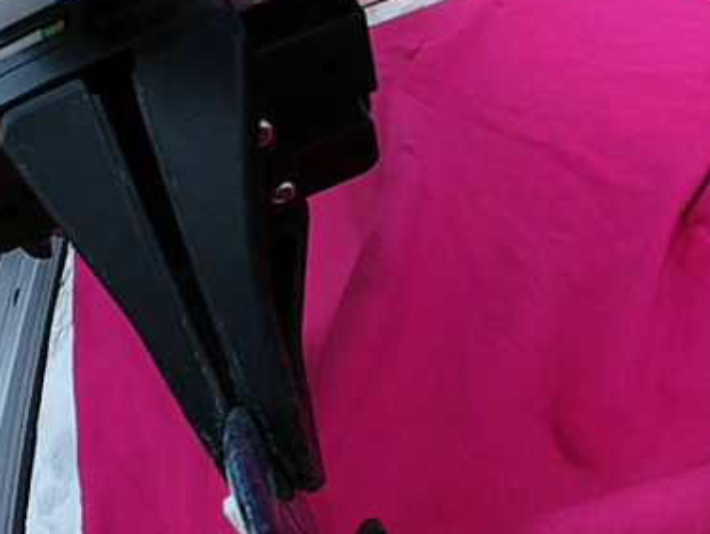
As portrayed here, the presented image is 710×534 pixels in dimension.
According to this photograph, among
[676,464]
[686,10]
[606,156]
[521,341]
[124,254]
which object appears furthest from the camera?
[686,10]

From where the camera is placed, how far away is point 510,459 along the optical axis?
0.603ft

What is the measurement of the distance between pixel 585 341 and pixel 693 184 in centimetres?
8.8

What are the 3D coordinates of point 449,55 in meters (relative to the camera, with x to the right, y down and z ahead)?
(0.060, -0.130, 0.383)

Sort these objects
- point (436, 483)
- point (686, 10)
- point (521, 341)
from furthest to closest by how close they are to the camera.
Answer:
1. point (686, 10)
2. point (521, 341)
3. point (436, 483)

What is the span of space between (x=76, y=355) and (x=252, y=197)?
8.31 inches

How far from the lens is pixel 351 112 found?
15.0 centimetres

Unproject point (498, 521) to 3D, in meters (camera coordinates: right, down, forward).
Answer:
(0.041, 0.072, 0.171)

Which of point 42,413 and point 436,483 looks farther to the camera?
point 42,413

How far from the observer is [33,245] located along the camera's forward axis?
151 millimetres

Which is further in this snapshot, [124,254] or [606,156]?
[606,156]

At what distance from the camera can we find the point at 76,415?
24.7 cm

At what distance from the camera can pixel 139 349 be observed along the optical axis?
26.7 centimetres

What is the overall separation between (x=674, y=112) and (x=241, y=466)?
0.918ft

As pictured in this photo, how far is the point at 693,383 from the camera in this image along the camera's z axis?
18.2cm

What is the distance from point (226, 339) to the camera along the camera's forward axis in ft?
0.313

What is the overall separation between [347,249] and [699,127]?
0.566ft

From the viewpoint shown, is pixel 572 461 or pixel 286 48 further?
pixel 572 461

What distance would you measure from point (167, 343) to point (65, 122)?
4.2 cm

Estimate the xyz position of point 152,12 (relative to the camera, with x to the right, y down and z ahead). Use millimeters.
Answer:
(-37, -46, 108)

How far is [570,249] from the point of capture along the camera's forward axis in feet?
0.786

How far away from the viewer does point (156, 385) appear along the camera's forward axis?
250mm

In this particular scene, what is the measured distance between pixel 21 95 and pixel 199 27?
0.035 metres
